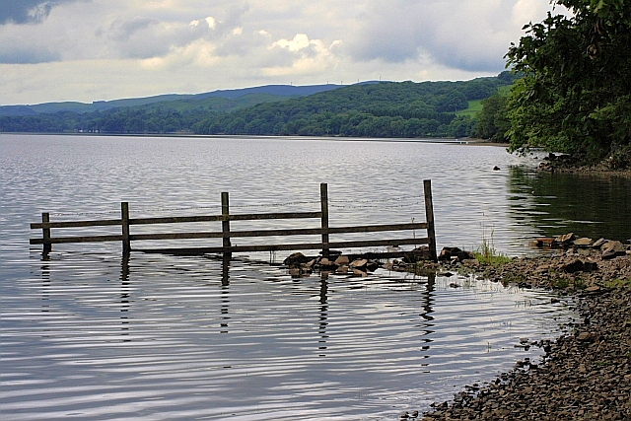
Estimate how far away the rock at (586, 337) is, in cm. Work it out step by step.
Opposite edges: (576, 336), (594, 336)
Actual size ≈ 28.6 cm
Apparent size = 594 - 576 = 18 px
Focal length ≈ 880 px
Depth = focal length · actual size / apparent size = 880 · 28.6 / 18 = 1398.2 cm
